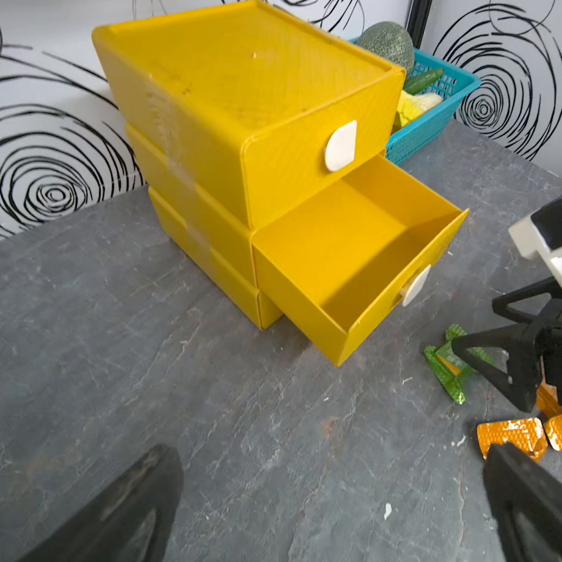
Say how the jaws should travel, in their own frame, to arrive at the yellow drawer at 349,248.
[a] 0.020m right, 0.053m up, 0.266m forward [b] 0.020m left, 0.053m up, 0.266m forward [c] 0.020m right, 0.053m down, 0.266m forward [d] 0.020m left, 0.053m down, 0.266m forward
c
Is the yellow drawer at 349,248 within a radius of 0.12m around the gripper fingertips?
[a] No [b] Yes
a
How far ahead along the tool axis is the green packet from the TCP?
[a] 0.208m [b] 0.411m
a
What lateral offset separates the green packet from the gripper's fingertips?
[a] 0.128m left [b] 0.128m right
b
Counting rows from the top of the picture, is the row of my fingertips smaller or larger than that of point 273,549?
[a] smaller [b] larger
a
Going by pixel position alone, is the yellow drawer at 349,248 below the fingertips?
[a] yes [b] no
b
